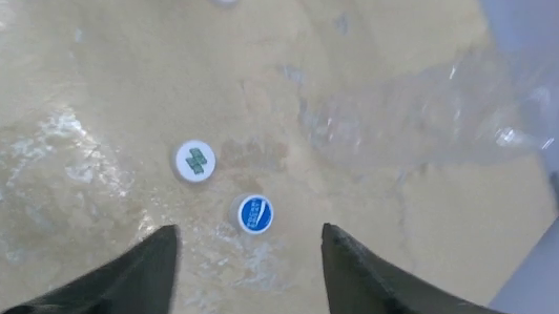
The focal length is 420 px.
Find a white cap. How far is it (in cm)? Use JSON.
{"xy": [195, 160], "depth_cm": 28.7}
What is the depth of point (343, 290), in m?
0.116
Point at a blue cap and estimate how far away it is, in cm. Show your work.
Pixel: (254, 214)
Edge pixels: (255, 194), (255, 234)
Size in pixels = 234 - 194 = 40 px
Actual size ≈ 2.9 cm
Distance from the camera = focal length × actual size / size in pixels = 420 × 2.9 / 40 = 30.4 cm
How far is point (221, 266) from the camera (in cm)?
30.8
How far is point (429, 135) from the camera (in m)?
0.337
